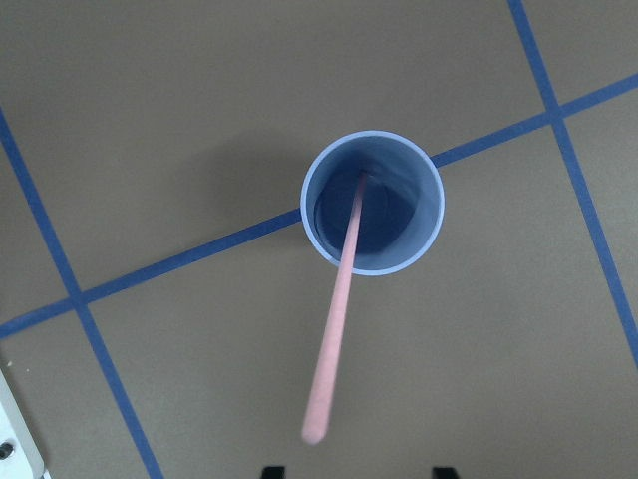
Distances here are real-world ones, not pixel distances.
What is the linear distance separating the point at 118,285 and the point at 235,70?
188mm

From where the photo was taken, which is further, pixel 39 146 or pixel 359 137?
pixel 39 146

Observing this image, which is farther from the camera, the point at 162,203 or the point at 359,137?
the point at 162,203

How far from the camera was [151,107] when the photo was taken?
0.35 m

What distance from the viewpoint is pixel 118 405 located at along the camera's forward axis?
36.3 centimetres

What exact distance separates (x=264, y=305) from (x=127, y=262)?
0.364ft

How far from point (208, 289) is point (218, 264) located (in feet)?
0.07

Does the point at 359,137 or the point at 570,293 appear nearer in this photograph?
the point at 359,137

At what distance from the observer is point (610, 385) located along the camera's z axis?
36.9cm

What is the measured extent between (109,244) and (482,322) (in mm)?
298

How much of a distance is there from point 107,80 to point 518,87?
0.31m

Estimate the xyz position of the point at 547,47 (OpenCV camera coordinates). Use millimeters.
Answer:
(173, -145, 350)

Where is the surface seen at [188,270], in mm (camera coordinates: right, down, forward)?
(-102, 25, 357)

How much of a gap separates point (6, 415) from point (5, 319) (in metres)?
0.07

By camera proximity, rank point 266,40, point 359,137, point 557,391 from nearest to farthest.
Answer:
1. point 359,137
2. point 266,40
3. point 557,391

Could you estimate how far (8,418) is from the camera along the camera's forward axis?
35.5 centimetres

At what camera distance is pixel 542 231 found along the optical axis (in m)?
0.36

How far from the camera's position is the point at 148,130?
34.9 cm

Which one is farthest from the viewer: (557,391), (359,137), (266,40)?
(557,391)

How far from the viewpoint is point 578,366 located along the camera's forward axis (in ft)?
1.21

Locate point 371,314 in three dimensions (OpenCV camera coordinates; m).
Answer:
(0.040, 0.060, 0.363)

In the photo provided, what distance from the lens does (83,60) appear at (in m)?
0.34

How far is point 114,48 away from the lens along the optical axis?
34.4 centimetres
